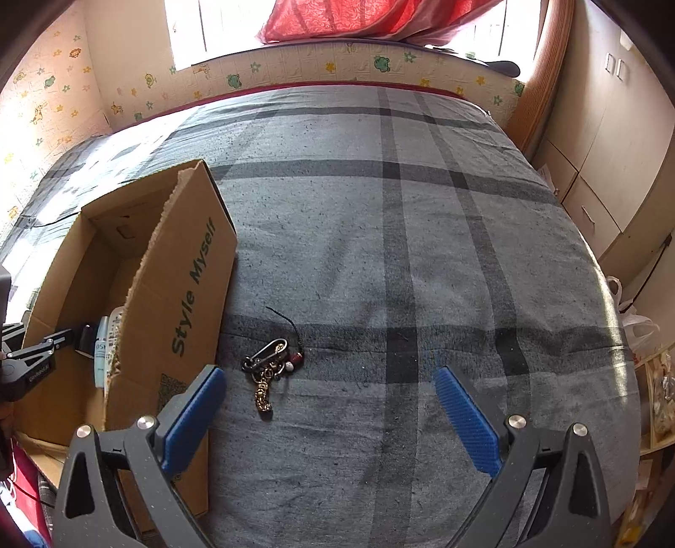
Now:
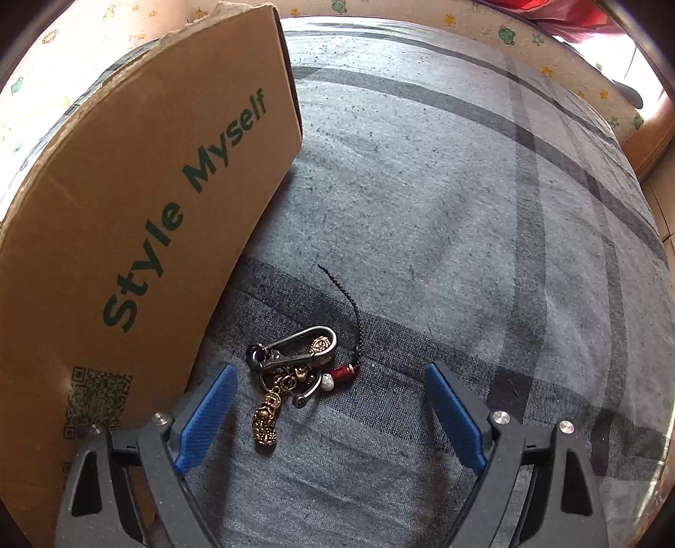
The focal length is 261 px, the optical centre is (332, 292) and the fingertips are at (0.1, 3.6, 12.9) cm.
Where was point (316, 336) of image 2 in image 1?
[276, 345]
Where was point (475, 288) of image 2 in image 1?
[358, 291]
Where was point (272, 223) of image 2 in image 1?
[234, 292]
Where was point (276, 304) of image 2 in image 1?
[249, 335]
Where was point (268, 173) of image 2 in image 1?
[225, 263]
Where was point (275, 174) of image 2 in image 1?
[228, 263]
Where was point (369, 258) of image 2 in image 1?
[293, 295]
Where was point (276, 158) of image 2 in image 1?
[226, 253]
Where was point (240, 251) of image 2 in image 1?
[221, 311]
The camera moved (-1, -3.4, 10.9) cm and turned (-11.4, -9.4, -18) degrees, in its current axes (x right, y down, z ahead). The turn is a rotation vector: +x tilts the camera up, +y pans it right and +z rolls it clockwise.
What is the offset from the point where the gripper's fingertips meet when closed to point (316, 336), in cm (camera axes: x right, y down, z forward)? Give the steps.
Same point in image 1: (276, 345)
Lens distortion: small
Corrected for the turn = (276, 345) rotated by (11.4, 9.4, 18) degrees = (315, 280)
Shift in y = 280 − 336 = -56 px
Pixels from centre = 280 − 292 = -12 px
Depth = (focal length × move down − pixels from centre × move ahead) / shift = (261 × (-3.4) − (-12) × 10.9) / (-56) = (-887.4 − (-130.8)) / (-56) = -756.6 / (-56) = 13.5 cm
Right of the camera = (x − centre x) × depth / focal length = (316 − 332) × 13.5 / 261 = -0.8 cm
Down from the camera = (y − centre y) × depth / focal length = (336 − 292) × 13.5 / 261 = 2.3 cm
Offset = (right, down, depth) − fingertips = (-0.8, 2.3, 13.5) − (0.1, 3.6, 12.9) = (-0.9, -1.3, 0.6) cm
Is that point where the fingertips would close? maybe
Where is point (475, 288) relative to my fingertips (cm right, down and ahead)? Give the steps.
Same point in image 1: (358, 291)
Lens distortion: too large to triangulate
Depth by eye ≈ 13.6 cm
Right of the camera ≈ 8.4 cm
Down from the camera ≈ -0.2 cm
Offset = (right, down, depth) − fingertips = (8.4, -0.2, 13.6) − (0.1, 3.6, 12.9) = (8.3, -3.8, 0.7) cm
Is that point where the fingertips would close? no
